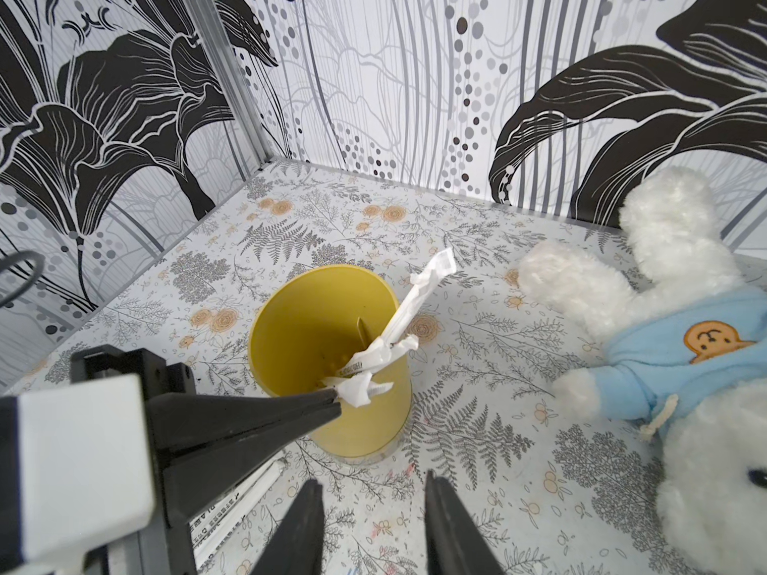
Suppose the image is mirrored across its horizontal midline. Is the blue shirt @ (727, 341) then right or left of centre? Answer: right
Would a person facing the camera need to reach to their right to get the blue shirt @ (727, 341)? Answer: no
